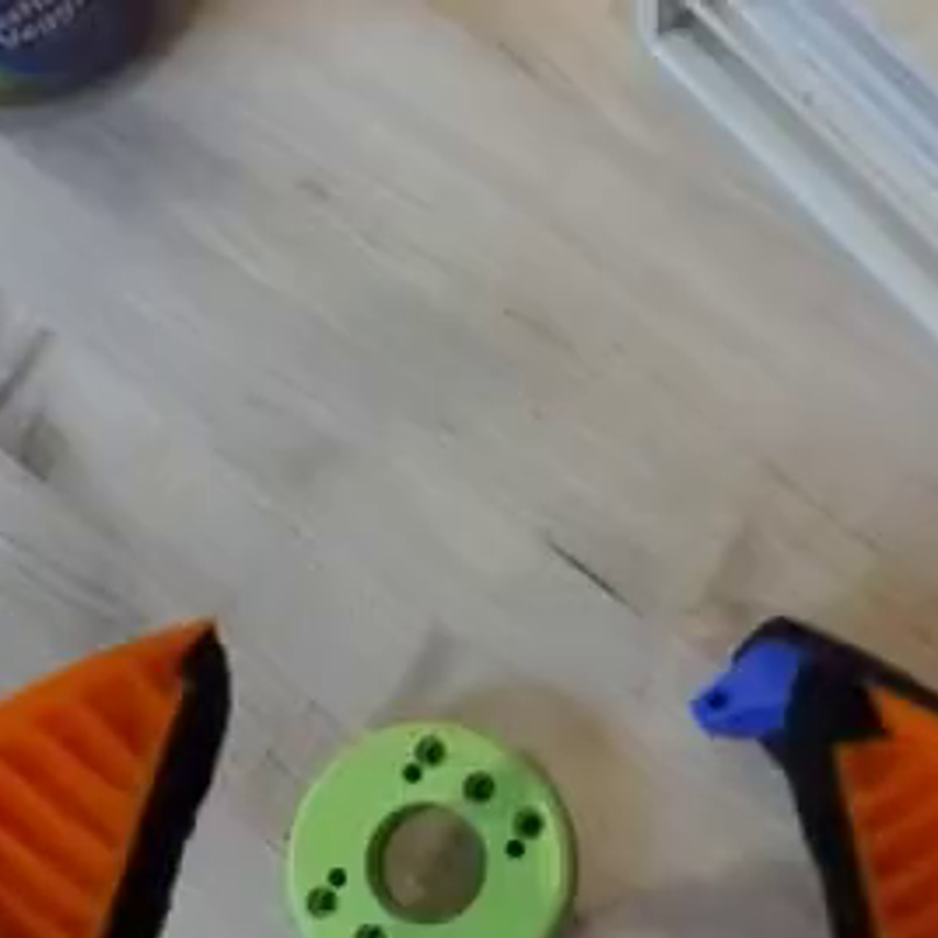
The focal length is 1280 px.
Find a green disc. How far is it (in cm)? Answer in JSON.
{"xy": [428, 869], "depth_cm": 41.1}
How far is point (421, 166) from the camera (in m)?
0.467
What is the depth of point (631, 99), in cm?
46.3
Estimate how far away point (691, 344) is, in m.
0.440
